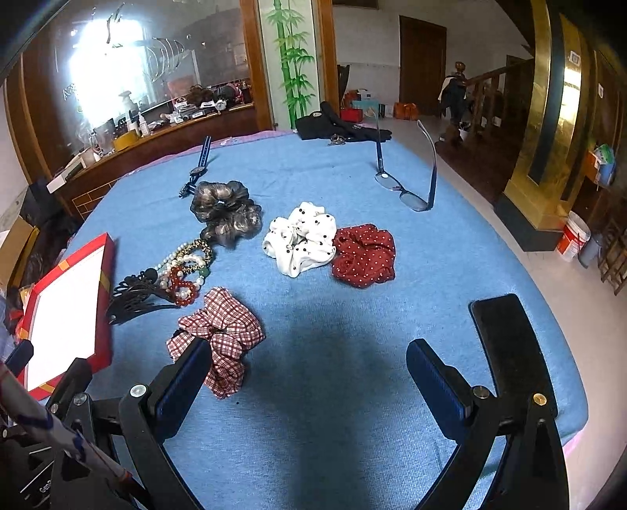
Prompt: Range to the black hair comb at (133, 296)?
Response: 22.7 cm.

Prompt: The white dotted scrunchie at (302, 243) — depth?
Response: 26.0 cm.

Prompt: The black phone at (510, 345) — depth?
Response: 17.5 cm.

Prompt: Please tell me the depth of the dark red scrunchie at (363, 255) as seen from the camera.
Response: 24.0 cm.

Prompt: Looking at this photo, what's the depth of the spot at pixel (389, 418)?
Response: 16.2 cm.

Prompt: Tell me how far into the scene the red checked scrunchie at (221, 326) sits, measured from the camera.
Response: 19.7 cm.

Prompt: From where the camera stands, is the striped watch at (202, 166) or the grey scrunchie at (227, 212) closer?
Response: The grey scrunchie.

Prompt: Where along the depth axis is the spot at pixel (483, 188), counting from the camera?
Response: 163.7 cm.

